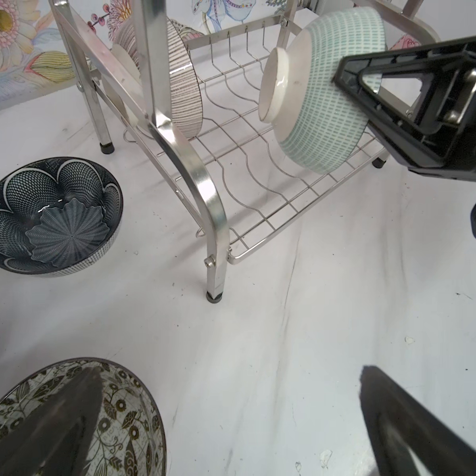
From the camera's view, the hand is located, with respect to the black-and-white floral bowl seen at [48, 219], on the right.
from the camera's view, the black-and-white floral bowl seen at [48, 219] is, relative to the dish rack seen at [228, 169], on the left.
